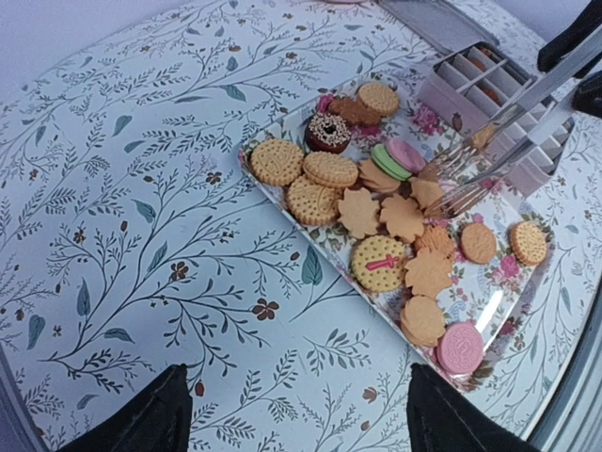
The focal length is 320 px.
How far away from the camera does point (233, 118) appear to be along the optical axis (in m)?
0.315

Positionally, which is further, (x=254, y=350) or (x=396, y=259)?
(x=396, y=259)

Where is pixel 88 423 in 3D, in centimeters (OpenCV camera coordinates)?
(-16.5, 15.9, 18.1)

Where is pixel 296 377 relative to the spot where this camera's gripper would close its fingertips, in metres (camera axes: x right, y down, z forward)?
(-0.001, 0.063, 0.124)

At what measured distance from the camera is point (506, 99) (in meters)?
0.312

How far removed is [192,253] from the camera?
9.88 inches

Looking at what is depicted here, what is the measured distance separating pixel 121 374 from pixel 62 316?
75mm

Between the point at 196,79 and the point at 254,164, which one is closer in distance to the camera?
the point at 254,164

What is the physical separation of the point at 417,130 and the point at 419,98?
0.043 metres

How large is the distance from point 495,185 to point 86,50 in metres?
0.577

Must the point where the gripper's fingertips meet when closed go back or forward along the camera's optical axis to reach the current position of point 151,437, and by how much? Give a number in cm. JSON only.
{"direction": "back", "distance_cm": 3.0}

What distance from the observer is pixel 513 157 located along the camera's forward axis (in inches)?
7.09

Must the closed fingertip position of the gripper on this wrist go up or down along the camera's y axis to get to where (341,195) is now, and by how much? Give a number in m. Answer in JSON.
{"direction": "up", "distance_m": 0.074}

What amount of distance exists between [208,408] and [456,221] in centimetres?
26.9

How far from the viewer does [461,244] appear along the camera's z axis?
267 millimetres

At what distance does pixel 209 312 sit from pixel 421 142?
0.881ft

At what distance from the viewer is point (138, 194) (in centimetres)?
26.9

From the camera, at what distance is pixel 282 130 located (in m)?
0.301

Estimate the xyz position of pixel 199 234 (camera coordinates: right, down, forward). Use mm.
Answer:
(-82, 10, 259)

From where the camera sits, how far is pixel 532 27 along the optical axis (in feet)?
1.841

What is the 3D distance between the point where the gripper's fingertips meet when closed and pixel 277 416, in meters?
0.143

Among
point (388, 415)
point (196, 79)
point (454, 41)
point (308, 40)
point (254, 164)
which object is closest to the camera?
point (388, 415)

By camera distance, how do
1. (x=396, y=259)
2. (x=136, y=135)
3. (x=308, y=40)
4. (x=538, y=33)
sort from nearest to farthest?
(x=396, y=259) → (x=136, y=135) → (x=308, y=40) → (x=538, y=33)

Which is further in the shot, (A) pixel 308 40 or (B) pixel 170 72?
(A) pixel 308 40

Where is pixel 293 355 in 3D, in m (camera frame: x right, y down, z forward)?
(-0.003, 0.099, 0.225)

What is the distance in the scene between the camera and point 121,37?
373 millimetres

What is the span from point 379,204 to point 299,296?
0.336 feet
